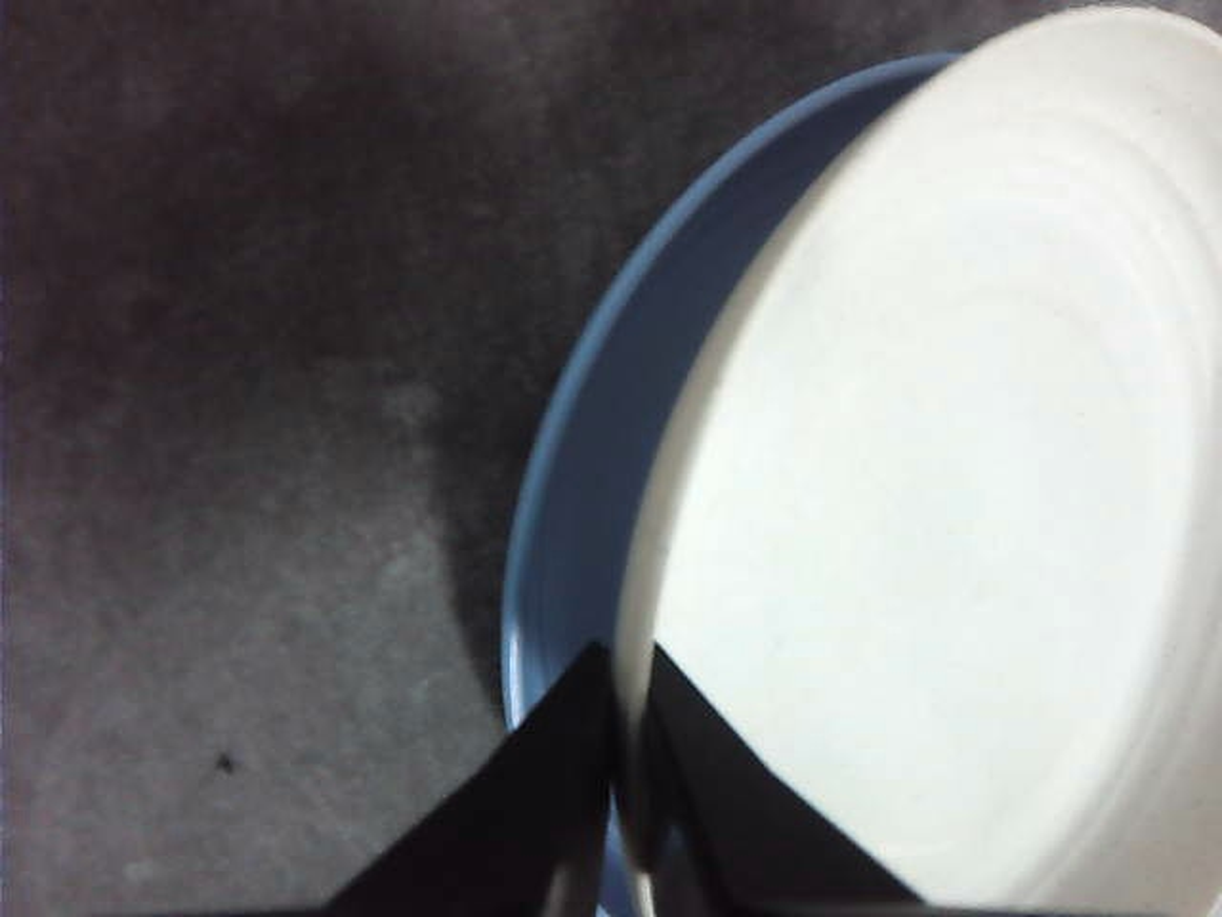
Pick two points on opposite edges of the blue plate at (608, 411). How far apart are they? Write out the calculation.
Real span ≈ 12.8 cm
Edge pixels: (502, 648), (832, 83)
Apparent span = √((832 - 502)² + (648 - 83)²) = 654 px
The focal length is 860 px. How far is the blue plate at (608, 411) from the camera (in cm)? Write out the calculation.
Depth = focal length · real span / apparent span = 860 · 12.8 / 654 = 16.8 cm
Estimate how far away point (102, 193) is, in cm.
12.4
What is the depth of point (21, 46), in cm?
11.6
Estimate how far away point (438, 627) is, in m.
0.163
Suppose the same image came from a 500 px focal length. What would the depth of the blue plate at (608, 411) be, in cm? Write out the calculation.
Depth = focal length · real span / apparent span = 500 · 12.8 / 654 = 9.8 cm
